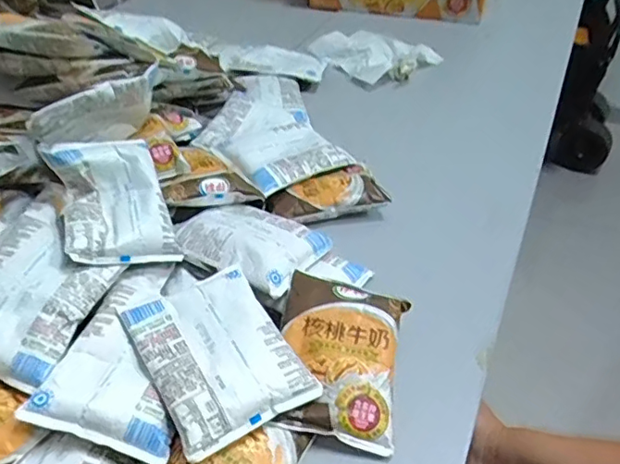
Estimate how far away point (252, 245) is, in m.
0.474
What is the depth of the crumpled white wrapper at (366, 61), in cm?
83.5
